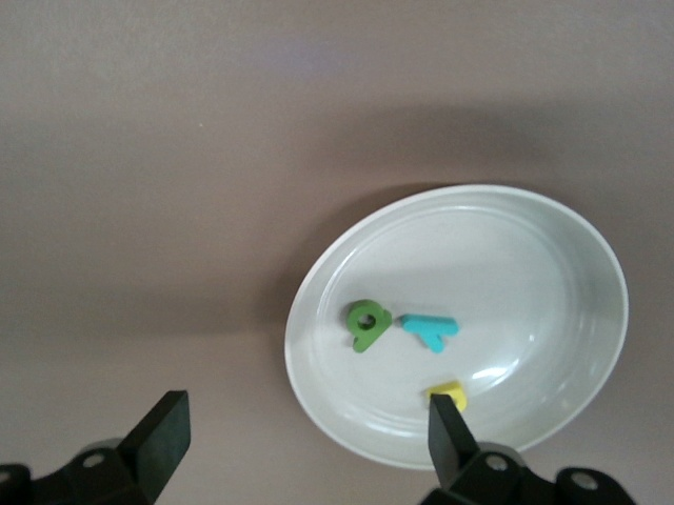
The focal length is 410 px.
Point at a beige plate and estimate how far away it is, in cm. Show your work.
Position in the image: (569, 243)
Endpoints: (284, 359), (627, 290)
Span in pixels = √((627 - 284)² + (359 - 290)²) = 350 px
True span ≈ 19.7 cm
Depth = focal length · true span / span in pixels = 410 · 19.7 / 350 = 23.1 cm
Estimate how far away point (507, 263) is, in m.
0.238
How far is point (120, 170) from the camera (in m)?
0.217
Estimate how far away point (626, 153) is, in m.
0.219
